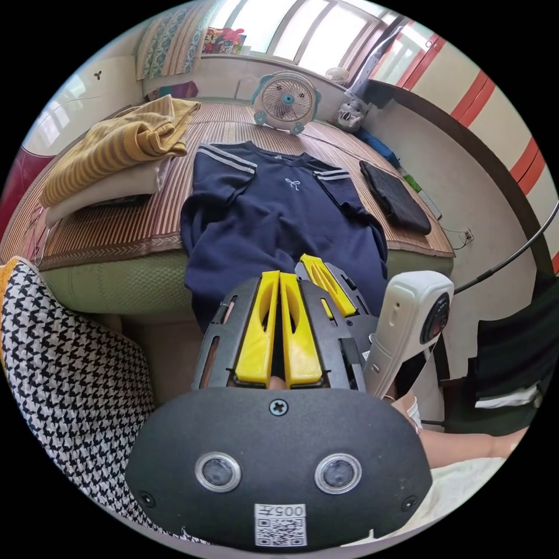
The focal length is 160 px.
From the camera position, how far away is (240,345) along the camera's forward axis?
0.242ft

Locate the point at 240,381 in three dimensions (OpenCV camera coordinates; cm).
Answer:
(-1.8, 4.2, 6.2)

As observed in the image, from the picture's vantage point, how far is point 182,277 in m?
0.249

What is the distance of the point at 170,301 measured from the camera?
0.843 feet

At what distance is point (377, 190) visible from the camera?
491mm

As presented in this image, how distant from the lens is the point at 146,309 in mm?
243

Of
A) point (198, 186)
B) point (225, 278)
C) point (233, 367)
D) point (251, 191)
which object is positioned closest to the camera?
point (233, 367)

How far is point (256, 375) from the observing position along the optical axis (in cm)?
6.2

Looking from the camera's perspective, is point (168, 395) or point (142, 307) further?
point (168, 395)

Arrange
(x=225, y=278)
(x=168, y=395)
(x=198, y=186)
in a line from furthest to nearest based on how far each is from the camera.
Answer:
(x=168, y=395) > (x=198, y=186) > (x=225, y=278)

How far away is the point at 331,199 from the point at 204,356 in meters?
0.481

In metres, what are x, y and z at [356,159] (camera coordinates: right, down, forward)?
(0.416, -0.689, 0.701)

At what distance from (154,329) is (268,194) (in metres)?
0.700

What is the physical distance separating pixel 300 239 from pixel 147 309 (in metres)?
0.327

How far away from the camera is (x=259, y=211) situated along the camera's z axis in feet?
1.024

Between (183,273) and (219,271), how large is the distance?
0.263 ft

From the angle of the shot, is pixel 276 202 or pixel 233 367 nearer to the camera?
pixel 233 367

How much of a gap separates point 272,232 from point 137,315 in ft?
1.037

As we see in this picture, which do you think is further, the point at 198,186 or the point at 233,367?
the point at 198,186

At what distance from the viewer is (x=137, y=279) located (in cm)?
21.8

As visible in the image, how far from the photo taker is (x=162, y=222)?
0.789ft

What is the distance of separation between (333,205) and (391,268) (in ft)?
0.878

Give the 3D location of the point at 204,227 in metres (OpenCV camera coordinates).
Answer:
(-0.136, -0.097, 0.258)
